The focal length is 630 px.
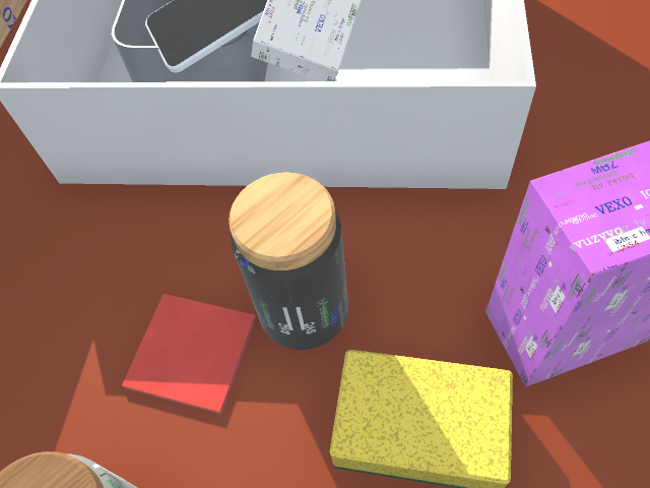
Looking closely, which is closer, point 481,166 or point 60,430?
point 60,430

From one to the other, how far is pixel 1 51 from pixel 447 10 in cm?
47.7

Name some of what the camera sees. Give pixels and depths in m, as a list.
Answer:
- box (577,267): 0.321 m
- jar (291,258): 0.363 m
- tile (190,353): 0.476 m
- sponge (424,421): 0.406 m

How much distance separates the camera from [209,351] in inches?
18.73

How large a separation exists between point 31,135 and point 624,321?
468 millimetres

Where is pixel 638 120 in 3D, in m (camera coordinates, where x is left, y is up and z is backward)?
(-0.282, 0.111, -0.568)

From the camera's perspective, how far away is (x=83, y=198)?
567mm

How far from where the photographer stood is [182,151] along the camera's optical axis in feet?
1.729

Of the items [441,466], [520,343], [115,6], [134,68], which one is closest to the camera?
[441,466]

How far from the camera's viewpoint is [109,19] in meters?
0.661

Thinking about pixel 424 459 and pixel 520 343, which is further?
pixel 520 343

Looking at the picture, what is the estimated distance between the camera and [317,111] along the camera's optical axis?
474mm

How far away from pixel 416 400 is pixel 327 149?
211 millimetres

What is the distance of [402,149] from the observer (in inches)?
19.90

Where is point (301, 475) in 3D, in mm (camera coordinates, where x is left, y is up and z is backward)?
(16, -157, -430)

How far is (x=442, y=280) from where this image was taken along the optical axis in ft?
1.639

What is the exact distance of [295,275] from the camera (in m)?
0.376

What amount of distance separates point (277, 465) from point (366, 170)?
9.60 inches
